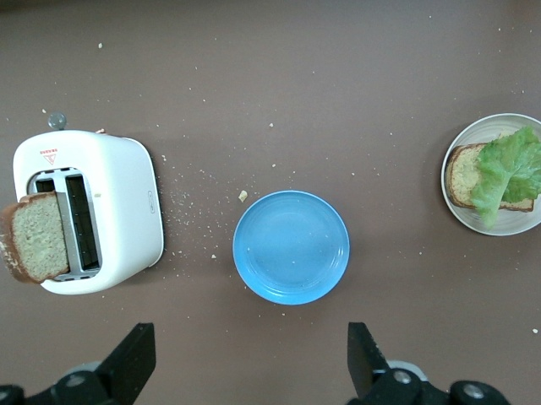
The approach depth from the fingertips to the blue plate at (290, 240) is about 406 millimetres.
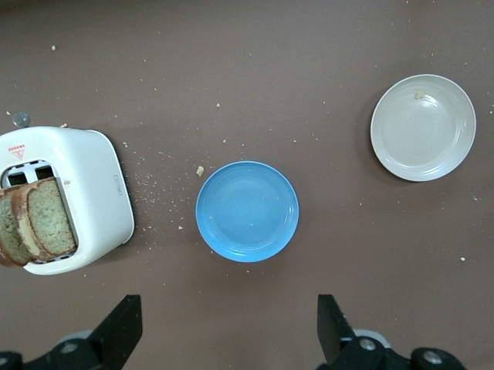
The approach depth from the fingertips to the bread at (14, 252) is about 223 millimetres.
